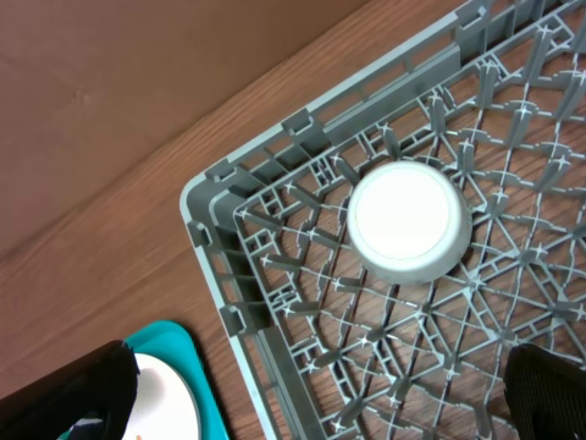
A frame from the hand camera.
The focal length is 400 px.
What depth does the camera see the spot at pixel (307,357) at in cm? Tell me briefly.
Depth: 43.3 cm.
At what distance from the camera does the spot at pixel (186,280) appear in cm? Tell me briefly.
The spot at pixel (186,280) sits about 52.1 cm away.
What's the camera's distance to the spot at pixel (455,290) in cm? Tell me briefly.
Approximately 38.4 cm.
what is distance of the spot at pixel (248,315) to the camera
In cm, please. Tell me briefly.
Roughly 40.4 cm.
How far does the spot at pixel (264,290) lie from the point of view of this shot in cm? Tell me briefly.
The spot at pixel (264,290) sits about 45.5 cm away.
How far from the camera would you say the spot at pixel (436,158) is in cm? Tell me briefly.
I'd estimate 41.8 cm.
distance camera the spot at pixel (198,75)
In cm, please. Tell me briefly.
Looks like 49.3 cm.
